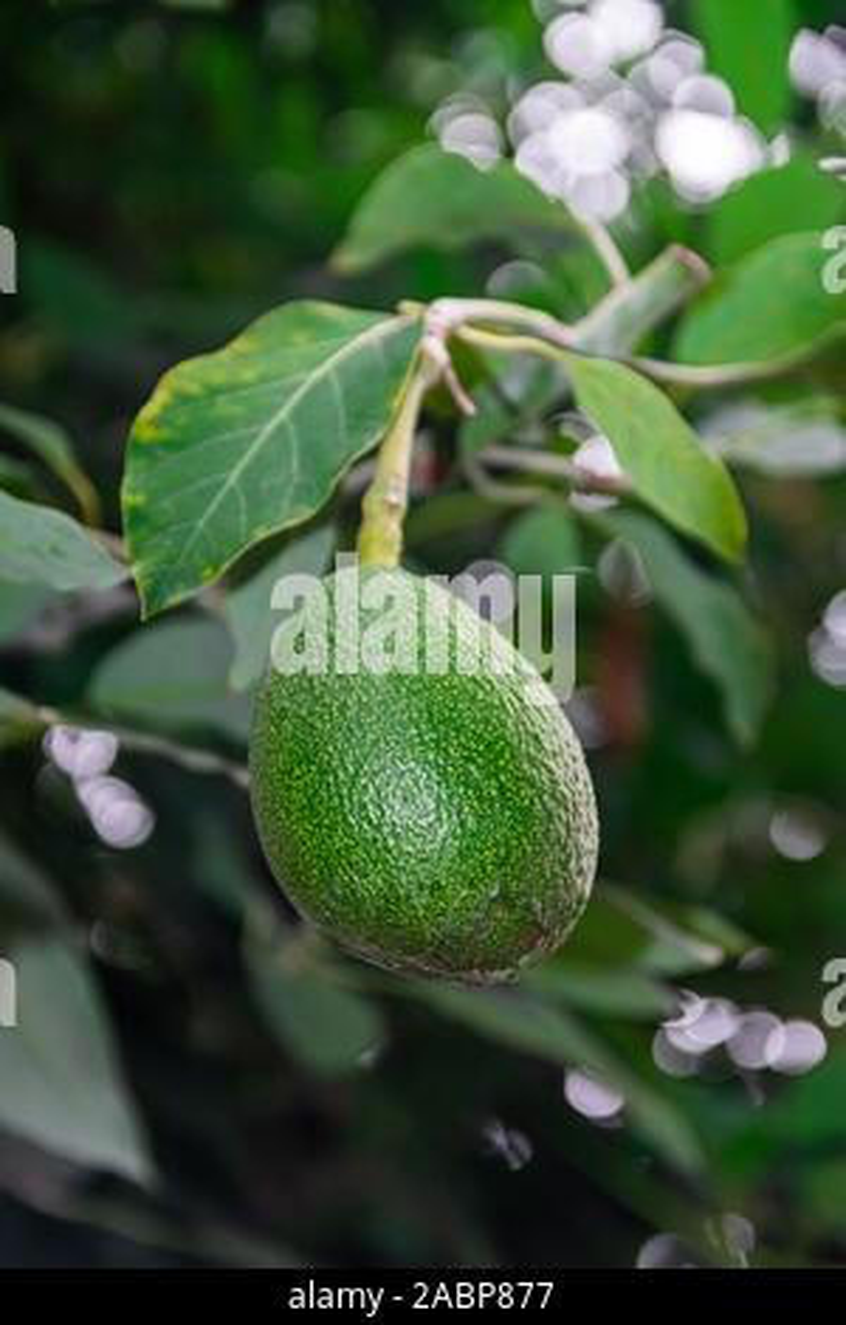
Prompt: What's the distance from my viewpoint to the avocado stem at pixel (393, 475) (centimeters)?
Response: 82.9 cm

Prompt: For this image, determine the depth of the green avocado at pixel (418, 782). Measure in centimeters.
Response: 76.6 cm

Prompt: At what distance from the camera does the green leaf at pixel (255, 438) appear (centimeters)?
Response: 79.3 cm

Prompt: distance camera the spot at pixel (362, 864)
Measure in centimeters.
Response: 76.0 cm

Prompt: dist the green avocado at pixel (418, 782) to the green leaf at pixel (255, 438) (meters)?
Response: 0.097 m

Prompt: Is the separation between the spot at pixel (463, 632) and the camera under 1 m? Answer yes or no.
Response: Yes

